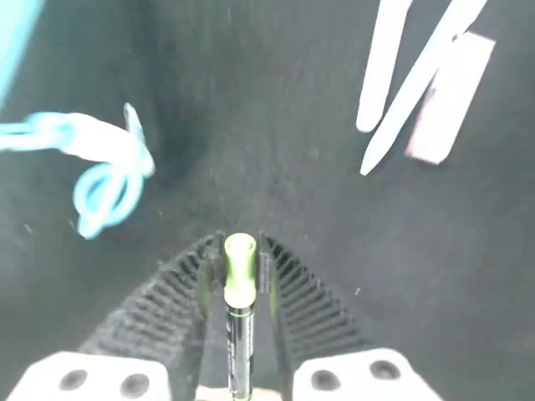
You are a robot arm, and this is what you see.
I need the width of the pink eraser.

0.024 m

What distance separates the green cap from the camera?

0.124 m

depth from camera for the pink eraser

0.202 m

